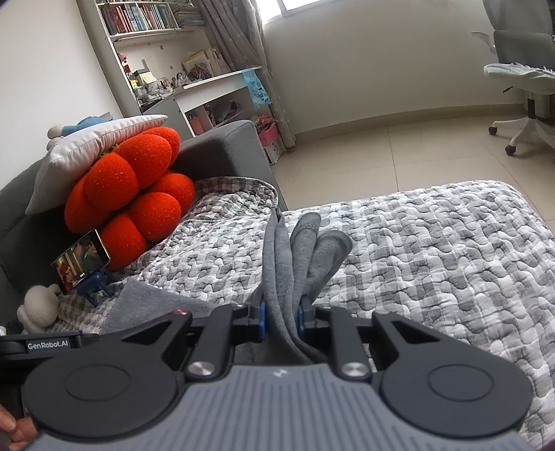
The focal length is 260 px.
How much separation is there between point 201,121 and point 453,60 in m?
1.889

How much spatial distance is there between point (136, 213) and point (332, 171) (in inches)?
47.53

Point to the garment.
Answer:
(297, 253)

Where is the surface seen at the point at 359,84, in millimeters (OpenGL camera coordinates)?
(613, 1063, -1687)

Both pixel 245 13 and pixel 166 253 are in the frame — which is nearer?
pixel 166 253

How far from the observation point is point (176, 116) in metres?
1.098

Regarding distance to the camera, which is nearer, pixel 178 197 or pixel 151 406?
pixel 151 406

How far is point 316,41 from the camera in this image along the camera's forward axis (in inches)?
61.88

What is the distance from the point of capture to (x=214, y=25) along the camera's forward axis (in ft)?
5.057

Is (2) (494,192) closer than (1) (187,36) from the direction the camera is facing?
Yes

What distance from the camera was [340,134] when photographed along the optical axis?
6.444 ft

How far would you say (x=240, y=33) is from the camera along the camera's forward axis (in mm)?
1546

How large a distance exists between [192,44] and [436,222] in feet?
7.189

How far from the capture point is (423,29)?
1247 millimetres

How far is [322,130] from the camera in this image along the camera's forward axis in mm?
1992

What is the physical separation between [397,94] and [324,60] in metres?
0.606

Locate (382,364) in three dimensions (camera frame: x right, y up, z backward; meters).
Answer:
(0.032, -0.042, -0.066)

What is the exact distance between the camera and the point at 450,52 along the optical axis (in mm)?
1267
